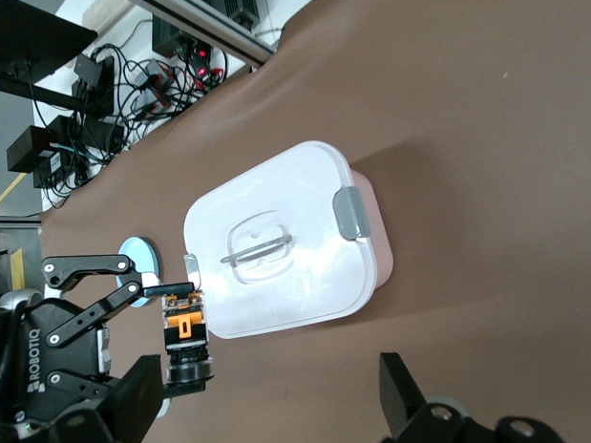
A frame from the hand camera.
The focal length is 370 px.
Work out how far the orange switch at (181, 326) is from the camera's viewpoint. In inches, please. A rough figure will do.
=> 13 in
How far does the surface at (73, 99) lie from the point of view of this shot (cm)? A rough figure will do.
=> 110 cm
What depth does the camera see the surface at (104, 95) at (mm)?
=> 1090 mm
